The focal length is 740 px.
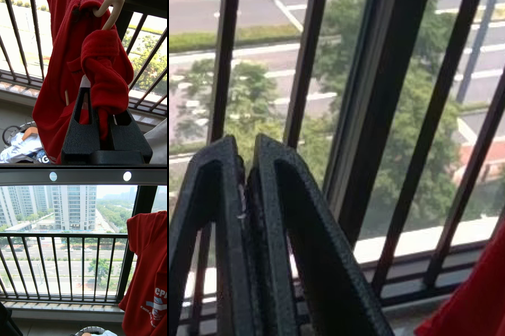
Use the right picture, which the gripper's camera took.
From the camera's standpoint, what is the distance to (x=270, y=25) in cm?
102.0

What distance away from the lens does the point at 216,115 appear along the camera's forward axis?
106.0cm

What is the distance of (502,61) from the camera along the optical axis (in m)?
1.286

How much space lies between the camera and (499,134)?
4.611 feet

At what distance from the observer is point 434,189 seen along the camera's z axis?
1.374 meters

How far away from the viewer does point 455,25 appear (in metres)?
1.180

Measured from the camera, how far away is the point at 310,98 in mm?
1134

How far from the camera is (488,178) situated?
1.443 metres

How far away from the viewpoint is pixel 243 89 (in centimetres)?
106.2
